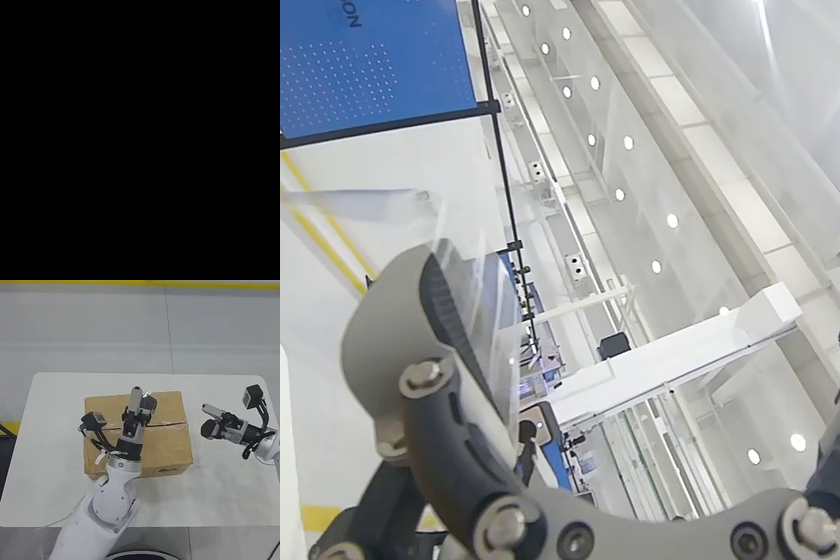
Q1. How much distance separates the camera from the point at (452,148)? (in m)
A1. 2.57 m

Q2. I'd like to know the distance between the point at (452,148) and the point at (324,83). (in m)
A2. 0.66 m

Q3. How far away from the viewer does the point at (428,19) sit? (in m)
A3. 1.93 m

